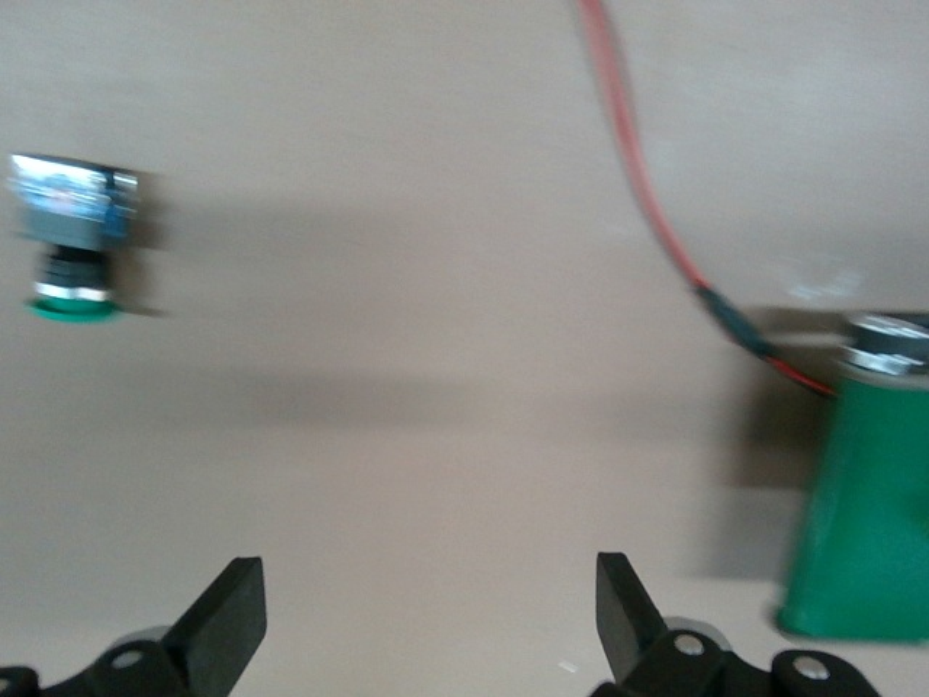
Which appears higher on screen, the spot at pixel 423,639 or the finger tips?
The finger tips.

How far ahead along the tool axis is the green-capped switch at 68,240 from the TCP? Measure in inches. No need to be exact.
4 in.

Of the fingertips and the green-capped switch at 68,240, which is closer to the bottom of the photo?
The fingertips.

